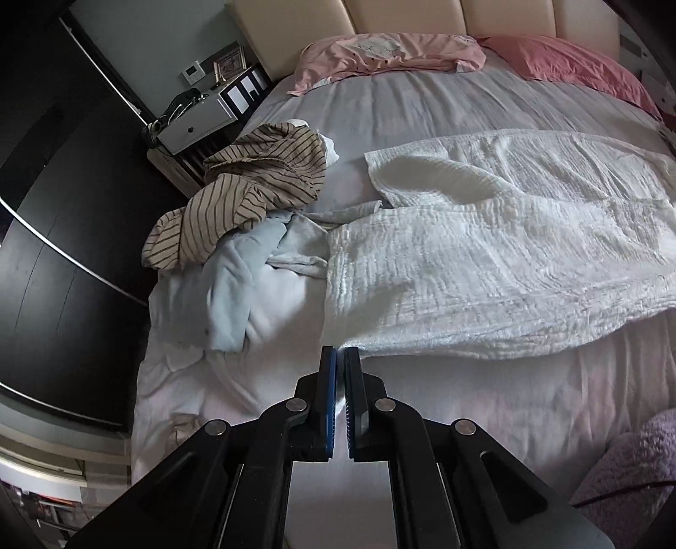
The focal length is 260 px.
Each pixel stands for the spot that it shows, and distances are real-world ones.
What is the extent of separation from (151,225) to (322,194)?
4.247 ft

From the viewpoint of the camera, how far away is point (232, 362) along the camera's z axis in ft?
0.84

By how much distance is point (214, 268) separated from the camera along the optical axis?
25.7 centimetres

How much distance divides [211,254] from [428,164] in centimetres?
30.7

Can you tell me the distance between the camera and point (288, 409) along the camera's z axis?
69 millimetres

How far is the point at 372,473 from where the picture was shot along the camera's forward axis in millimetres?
205

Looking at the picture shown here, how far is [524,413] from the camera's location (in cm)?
18.0

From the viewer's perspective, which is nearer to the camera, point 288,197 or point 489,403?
point 489,403

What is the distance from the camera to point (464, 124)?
1.248ft

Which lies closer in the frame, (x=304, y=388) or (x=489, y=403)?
(x=304, y=388)

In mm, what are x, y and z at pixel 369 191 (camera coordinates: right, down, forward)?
(48, -147, 377)

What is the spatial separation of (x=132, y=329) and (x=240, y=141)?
123.5 cm

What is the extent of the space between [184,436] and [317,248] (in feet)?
1.06

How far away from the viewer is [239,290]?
24.3cm

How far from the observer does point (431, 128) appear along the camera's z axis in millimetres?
403

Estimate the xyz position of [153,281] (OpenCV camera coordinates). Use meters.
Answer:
(-1.041, -0.037, 1.208)

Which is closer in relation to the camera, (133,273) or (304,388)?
(304,388)

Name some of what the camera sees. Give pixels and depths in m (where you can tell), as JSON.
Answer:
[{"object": "crumpled pale blue cloth", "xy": [245, 278], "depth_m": 0.245}, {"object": "white crinkled cotton garment", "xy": [485, 253]}, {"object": "rumpled tan striped shirt", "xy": [253, 186], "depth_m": 0.302}, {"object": "pale bed", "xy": [422, 105], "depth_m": 0.447}]
